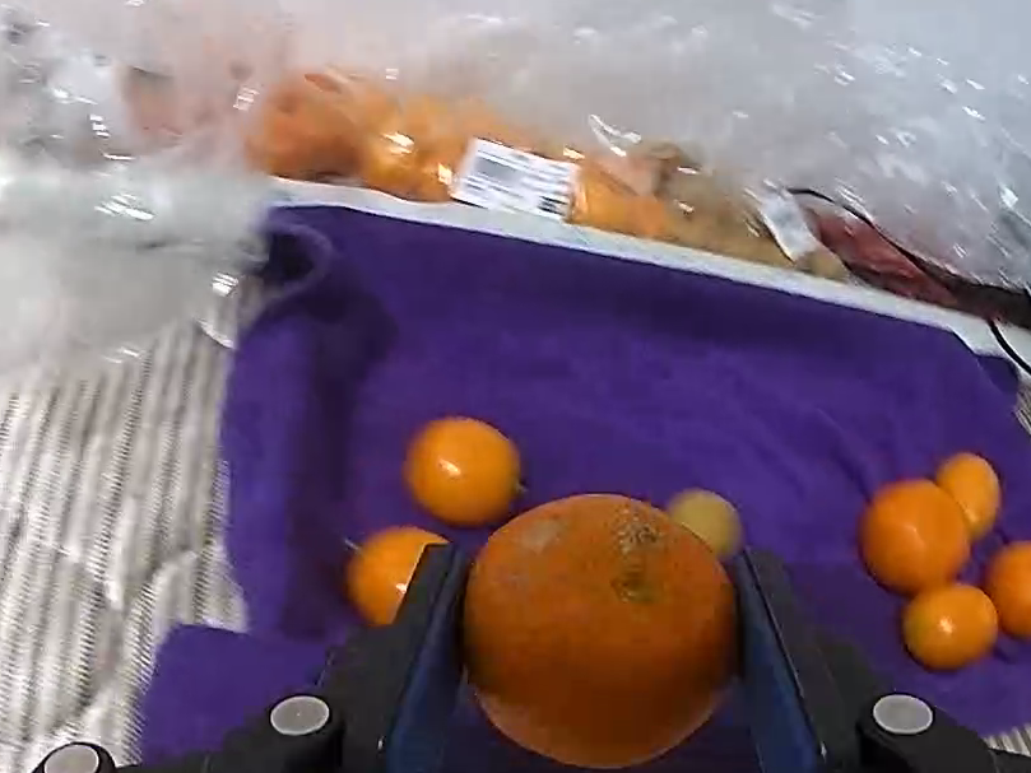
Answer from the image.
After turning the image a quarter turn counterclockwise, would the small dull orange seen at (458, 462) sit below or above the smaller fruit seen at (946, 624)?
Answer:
Below
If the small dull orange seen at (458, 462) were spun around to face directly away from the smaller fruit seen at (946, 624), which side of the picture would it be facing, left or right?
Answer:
Left
